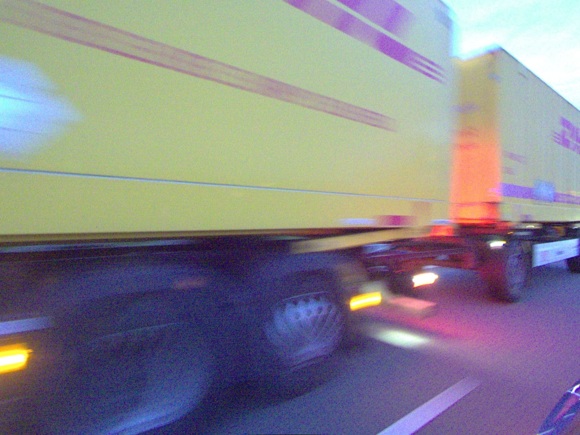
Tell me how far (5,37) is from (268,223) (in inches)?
67.1

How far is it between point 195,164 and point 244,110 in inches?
20.3

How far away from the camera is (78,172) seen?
5.87 feet

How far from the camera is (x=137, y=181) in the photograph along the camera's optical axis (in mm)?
1987

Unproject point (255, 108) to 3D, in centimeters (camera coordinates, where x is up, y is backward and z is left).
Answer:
(72, -248, 24)

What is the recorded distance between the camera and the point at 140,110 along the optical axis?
1.99m

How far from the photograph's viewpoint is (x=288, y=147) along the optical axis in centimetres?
272

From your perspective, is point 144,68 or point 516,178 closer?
point 144,68

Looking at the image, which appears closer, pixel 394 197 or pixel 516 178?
pixel 394 197

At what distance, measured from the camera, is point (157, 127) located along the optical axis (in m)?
2.03

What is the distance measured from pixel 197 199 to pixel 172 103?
0.56 metres

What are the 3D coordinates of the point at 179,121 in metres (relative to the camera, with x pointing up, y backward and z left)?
(0.55, -2.13, 0.66)

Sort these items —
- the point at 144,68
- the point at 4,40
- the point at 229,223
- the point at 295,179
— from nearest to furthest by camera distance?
the point at 4,40
the point at 144,68
the point at 229,223
the point at 295,179

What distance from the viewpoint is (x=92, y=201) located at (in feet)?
6.04

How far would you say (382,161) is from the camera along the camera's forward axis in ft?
11.4

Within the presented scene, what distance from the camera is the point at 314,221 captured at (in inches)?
114

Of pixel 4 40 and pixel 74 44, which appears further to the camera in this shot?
pixel 74 44

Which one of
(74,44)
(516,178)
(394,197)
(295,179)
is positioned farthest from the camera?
(516,178)

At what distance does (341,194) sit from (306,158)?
49 cm

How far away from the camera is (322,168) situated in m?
2.98

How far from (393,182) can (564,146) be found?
246 inches

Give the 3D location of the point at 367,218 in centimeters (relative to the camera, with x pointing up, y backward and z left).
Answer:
(-1, -334, -72)

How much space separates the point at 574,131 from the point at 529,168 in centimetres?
305
